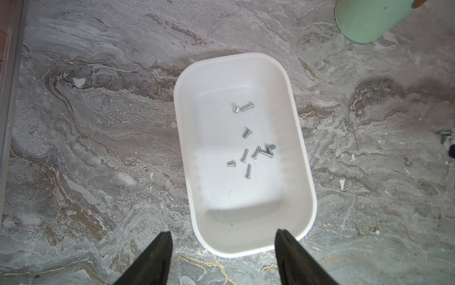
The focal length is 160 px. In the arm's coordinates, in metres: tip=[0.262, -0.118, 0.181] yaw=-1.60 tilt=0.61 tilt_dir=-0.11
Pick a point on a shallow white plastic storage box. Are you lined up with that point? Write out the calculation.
Shallow white plastic storage box: pixel (240, 209)
Spot straight below the gripper: (218, 194)
Offset right in the picture: about 0.037 m
Offset up in the picture: about -0.022 m
Picture right, in the arm's axes = (cos(yaw), sin(yaw)) = (cos(-1.60), sin(-1.60)) = (-0.029, -1.000)
Picture up, in the arm's axes = (-sin(yaw), cos(yaw)) = (1.000, -0.029)
Move = offset right * picture right + offset up * picture up = 0.037 * (-0.029, -1.000) + (-0.022) * (1.000, -0.029) = (-0.023, -0.036) m
Target = tip + move = (0.262, -0.118) + (-0.023, -0.036) = (0.239, -0.154) m
Distance to move = sqrt((-0.023)^2 + (-0.036)^2) = 0.043 m
Lined up (within 0.02 m)? 0.043 >= 0.02, so no
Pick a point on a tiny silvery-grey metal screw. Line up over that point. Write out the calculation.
Tiny silvery-grey metal screw: pixel (250, 105)
Spot straight below the gripper: (218, 194)
Offset right in the picture: about 0.055 m
Offset up in the picture: about 0.140 m
Picture right, in the arm's axes = (cos(yaw), sin(yaw)) = (cos(-1.60), sin(-1.60)) = (-0.029, -1.000)
Picture up, in the arm's axes = (-sin(yaw), cos(yaw)) = (1.000, -0.029)
Move = offset right * picture right + offset up * picture up = 0.055 * (-0.029, -1.000) + 0.140 * (1.000, -0.029) = (0.138, -0.059) m
Target = tip + move = (0.262, -0.118) + (0.138, -0.059) = (0.400, -0.177) m
Distance to move = sqrt(0.138^2 + (-0.059)^2) = 0.150 m
Already lined up (within 0.02 m)? 0.150 >= 0.02, so no
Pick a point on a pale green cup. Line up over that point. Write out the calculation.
Pale green cup: pixel (364, 18)
Spot straight below the gripper: (218, 194)
Offset right in the picture: about 0.241 m
Offset up in the picture: about 0.270 m
Picture right, in the arm's axes = (cos(yaw), sin(yaw)) = (cos(-1.60), sin(-1.60)) = (-0.029, -1.000)
Picture up, in the arm's axes = (-sin(yaw), cos(yaw)) = (1.000, -0.029)
Move = offset right * picture right + offset up * picture up = 0.241 * (-0.029, -1.000) + 0.270 * (1.000, -0.029) = (0.263, -0.249) m
Target = tip + move = (0.262, -0.118) + (0.263, -0.249) = (0.525, -0.367) m
Distance to move = sqrt(0.263^2 + (-0.249)^2) = 0.362 m
Already lined up (within 0.02 m)? 0.362 >= 0.02, so no
